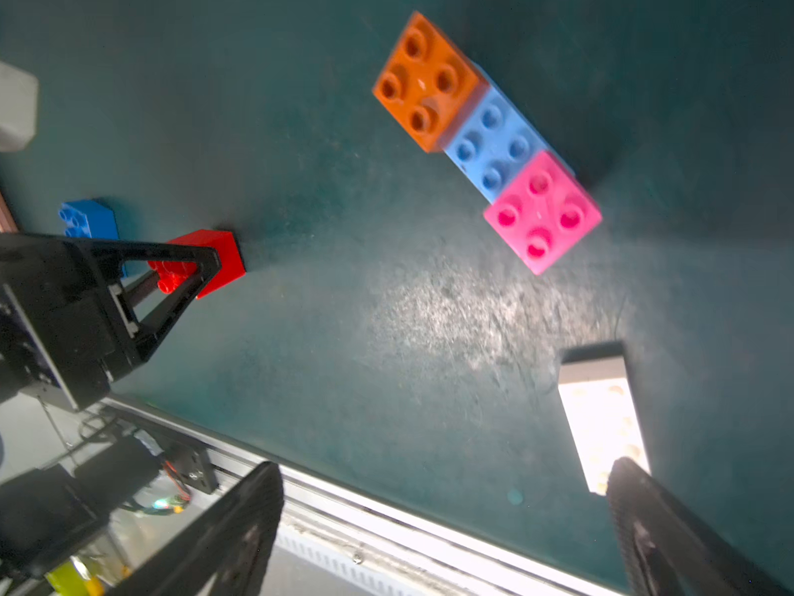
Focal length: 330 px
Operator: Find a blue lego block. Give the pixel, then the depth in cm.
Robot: (491,140), 14.3cm
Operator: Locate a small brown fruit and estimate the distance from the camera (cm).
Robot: Not in frame.
